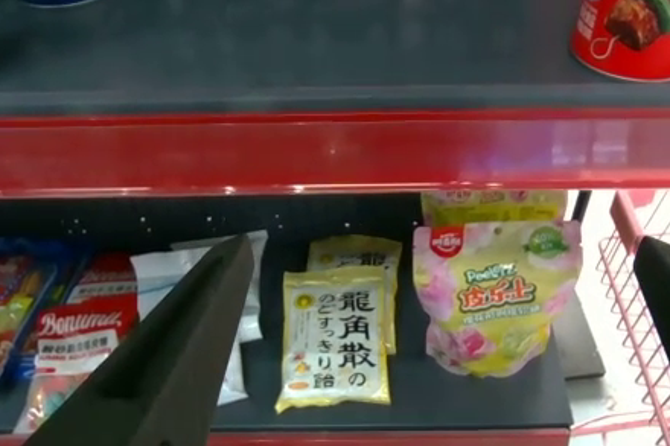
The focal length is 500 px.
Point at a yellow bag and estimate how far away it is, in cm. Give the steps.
Location: (335, 361)
Endpoints: (284, 340), (381, 336)
Apparent span = sqrt((381 - 284)^2 + (340 - 336)^2) = 97 px
True span ≈ 12.4 cm
Depth = focal length * true span / apparent span = 500 * 12.4 / 97 = 63.9 cm
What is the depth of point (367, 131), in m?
0.245
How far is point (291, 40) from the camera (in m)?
0.284
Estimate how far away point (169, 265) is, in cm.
65.7
